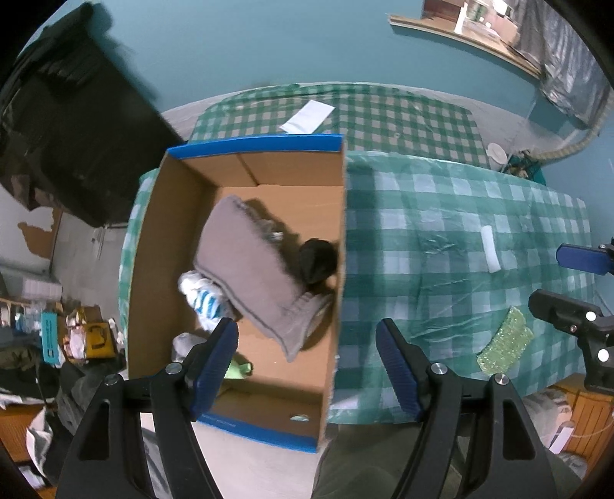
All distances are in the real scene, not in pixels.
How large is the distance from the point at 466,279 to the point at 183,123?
1.27 meters

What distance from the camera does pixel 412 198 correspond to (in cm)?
30.4

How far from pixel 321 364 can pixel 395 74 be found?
3.089 feet

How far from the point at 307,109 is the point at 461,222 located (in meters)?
0.72

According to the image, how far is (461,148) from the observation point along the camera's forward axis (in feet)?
2.14

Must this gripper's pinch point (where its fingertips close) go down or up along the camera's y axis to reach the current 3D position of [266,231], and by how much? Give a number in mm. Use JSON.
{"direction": "up", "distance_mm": 67}

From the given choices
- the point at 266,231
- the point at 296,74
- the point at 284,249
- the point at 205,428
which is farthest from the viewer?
the point at 296,74

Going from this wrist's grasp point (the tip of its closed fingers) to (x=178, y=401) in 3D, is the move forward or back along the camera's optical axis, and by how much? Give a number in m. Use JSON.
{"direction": "back", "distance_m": 0.074}

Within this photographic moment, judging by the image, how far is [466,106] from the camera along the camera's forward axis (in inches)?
25.93

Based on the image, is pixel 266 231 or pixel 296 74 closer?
pixel 266 231

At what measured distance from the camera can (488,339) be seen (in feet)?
0.81

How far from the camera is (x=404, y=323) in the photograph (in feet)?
0.90

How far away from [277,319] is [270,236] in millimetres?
95

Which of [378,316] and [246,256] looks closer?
[246,256]

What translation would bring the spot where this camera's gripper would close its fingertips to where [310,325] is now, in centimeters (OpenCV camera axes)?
(0.5, 2.9, 8.7)

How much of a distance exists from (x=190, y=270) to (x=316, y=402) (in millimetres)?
255

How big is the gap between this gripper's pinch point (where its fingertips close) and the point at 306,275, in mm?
67

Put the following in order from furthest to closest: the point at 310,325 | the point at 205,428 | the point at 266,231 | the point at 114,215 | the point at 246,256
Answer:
1. the point at 114,215
2. the point at 205,428
3. the point at 266,231
4. the point at 246,256
5. the point at 310,325

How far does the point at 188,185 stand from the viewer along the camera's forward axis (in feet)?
0.99

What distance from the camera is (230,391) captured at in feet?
0.87

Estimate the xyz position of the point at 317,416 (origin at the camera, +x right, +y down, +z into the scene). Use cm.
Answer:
(1.3, 18.1, 22.6)

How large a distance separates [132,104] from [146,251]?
0.92 meters

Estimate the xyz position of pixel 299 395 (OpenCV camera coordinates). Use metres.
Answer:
(-0.008, 0.176, 0.268)

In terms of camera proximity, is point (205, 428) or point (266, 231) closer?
point (266, 231)

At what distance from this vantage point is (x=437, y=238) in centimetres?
28.9

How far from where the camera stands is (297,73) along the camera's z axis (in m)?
0.68

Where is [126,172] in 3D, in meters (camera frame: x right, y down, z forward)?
(-0.732, -0.353, 0.706)
